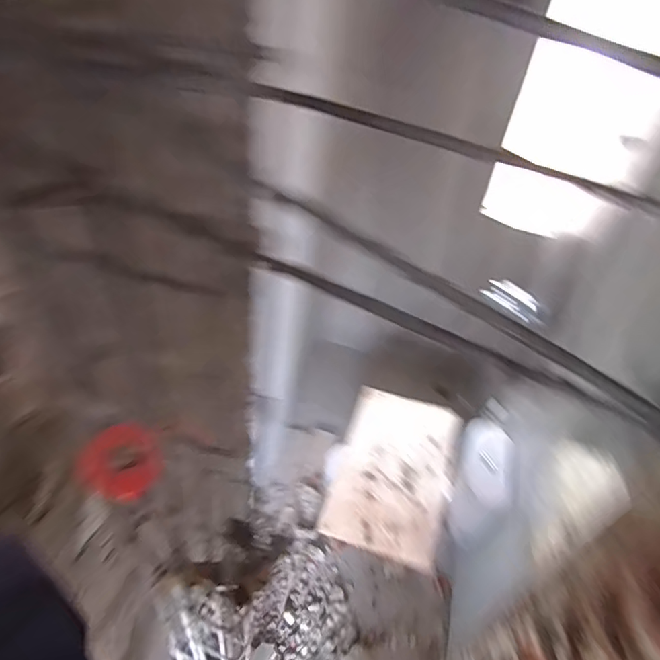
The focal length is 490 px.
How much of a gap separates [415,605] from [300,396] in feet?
3.95

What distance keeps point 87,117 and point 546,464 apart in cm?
178.3

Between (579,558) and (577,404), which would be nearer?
(579,558)

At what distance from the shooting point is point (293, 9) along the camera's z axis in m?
0.88

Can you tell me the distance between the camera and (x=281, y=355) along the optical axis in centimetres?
288.6

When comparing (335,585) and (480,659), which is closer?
(480,659)

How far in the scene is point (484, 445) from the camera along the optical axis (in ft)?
6.54

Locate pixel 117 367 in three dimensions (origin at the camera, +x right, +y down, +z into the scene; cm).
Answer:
(-21.8, 3.9, 50.5)

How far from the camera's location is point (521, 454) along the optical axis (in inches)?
74.73

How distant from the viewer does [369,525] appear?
2012 mm

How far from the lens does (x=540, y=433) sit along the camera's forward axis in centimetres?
188.4

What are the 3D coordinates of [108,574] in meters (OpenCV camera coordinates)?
(-0.494, 0.547, 1.096)

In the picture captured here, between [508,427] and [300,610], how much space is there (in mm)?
1170

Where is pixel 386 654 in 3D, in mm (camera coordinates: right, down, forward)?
(233, 1348, 2038)

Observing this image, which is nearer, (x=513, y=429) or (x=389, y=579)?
(x=513, y=429)

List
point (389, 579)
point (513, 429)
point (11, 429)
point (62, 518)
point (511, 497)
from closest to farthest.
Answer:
point (11, 429), point (62, 518), point (511, 497), point (513, 429), point (389, 579)

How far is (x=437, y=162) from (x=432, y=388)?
2.28 m

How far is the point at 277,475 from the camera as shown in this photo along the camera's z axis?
2.53 m

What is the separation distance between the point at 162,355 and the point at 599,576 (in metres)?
0.51

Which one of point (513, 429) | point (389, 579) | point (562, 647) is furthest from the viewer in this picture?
point (389, 579)

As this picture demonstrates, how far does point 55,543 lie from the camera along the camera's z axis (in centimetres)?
87.4

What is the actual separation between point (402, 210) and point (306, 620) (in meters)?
1.95

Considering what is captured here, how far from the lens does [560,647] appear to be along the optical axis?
548mm
